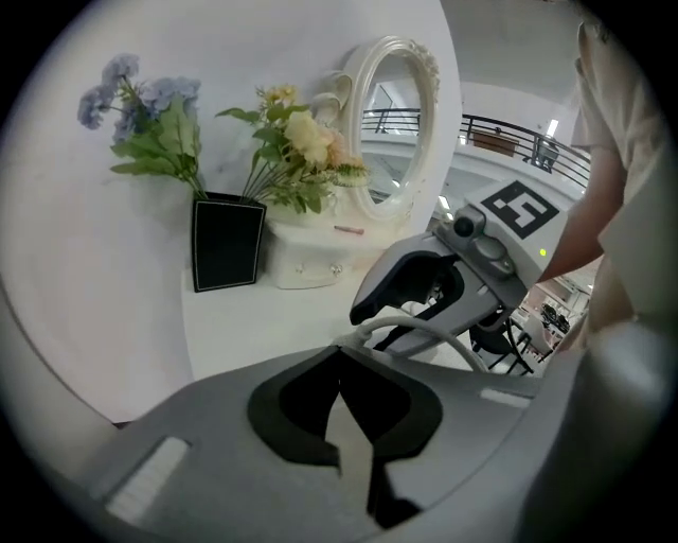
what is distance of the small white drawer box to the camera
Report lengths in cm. Looks like 24.3 centimeters.
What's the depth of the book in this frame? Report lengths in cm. This image doesn't seem to have a book in it.
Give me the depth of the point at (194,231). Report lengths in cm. Roughly 14.0 centimeters from the viewpoint.
